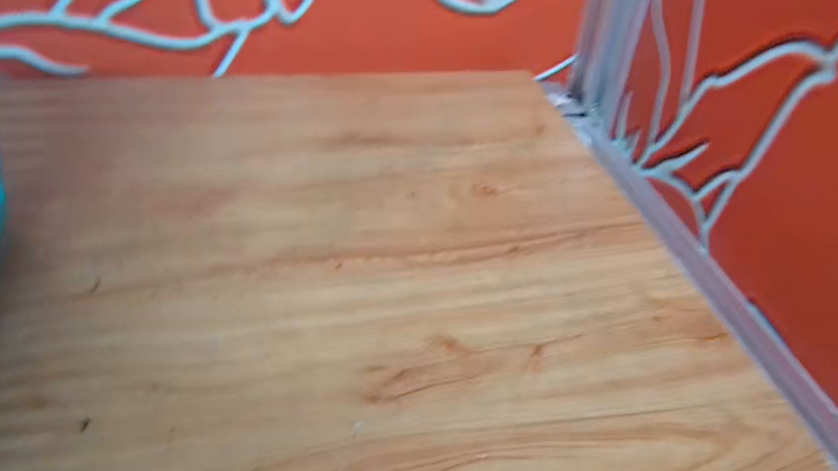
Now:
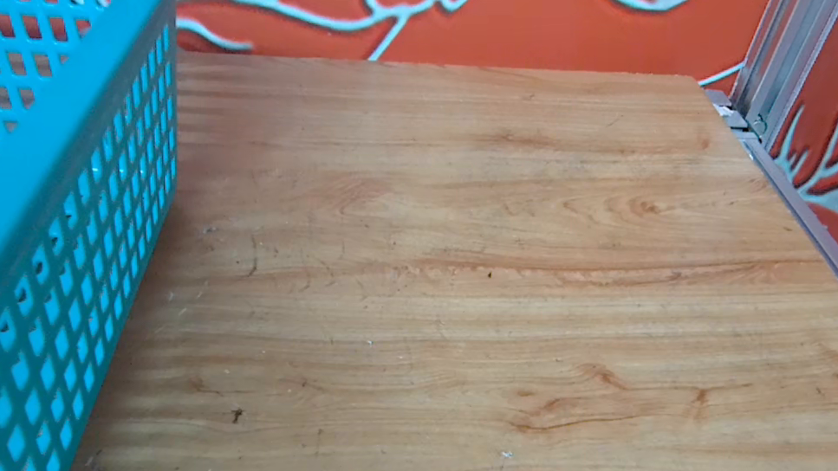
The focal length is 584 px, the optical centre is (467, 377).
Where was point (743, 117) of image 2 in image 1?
[580, 104]
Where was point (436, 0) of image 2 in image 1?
[273, 13]
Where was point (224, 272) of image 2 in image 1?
[65, 291]
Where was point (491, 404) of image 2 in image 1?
[342, 382]
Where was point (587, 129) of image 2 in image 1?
[430, 125]
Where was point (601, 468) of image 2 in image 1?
[447, 425]
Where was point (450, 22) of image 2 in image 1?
[290, 34]
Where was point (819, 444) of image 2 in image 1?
[641, 378]
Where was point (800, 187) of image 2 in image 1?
[636, 163]
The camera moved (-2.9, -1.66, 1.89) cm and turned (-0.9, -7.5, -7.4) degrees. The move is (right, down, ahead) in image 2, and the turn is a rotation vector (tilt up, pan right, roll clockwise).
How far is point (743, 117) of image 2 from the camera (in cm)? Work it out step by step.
Same point in image 1: (580, 104)
Lens distortion: small, but non-square pixels can throw off triangulation
Depth ≈ 45.9 cm
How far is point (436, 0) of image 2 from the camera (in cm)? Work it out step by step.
Same point in image 1: (273, 13)
Lens distortion: small, but non-square pixels can throw off triangulation
Depth ≈ 39.9 cm
